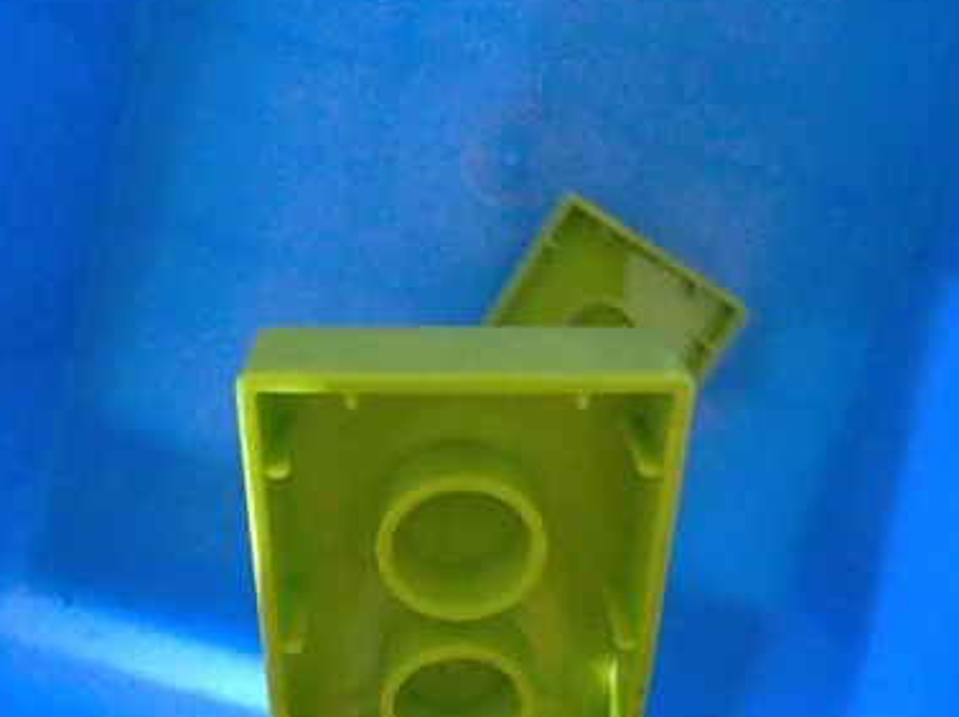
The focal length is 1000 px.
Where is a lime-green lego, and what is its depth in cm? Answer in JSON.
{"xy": [464, 491], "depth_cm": 8.0}
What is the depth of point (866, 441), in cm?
15.5
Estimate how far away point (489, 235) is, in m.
0.159
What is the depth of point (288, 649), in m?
0.081
